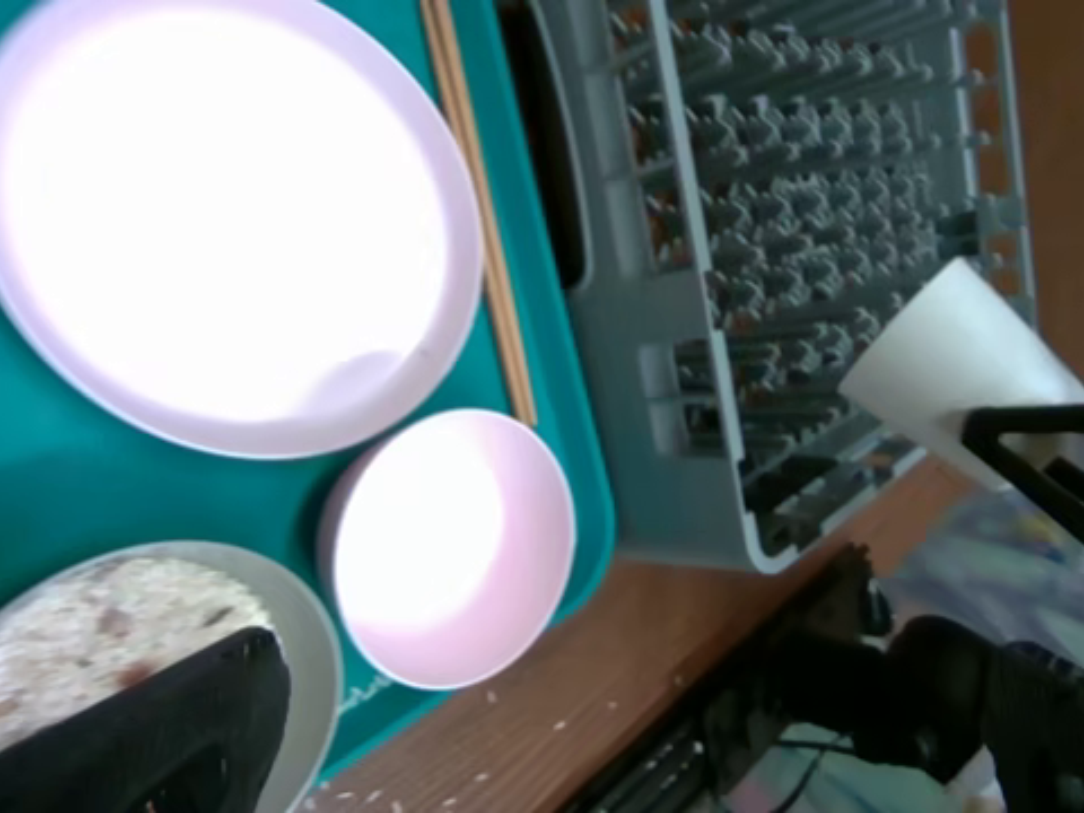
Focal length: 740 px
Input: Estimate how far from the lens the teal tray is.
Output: 25.3 centimeters
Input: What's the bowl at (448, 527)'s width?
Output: 11.3 centimeters
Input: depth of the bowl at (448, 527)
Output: 35.3 centimeters
